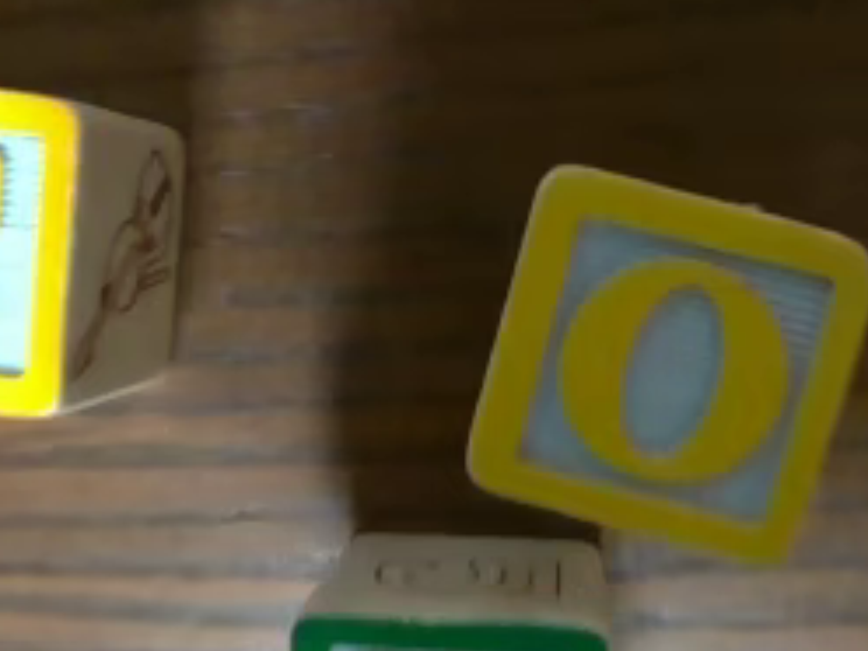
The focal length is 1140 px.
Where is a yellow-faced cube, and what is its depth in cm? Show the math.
Location: (691, 306)
Opposite edges: (506, 319), (839, 412)
Span in pixels = sqrt((839 - 506)**2 + (412 - 319)**2) = 346 px
Real span ~ 3.0 cm
Depth = focal length * real span / span in pixels = 1140 * 3.0 / 346 = 9.9 cm
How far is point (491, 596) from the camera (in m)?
0.11
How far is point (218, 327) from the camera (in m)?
0.14
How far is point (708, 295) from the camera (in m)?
0.10
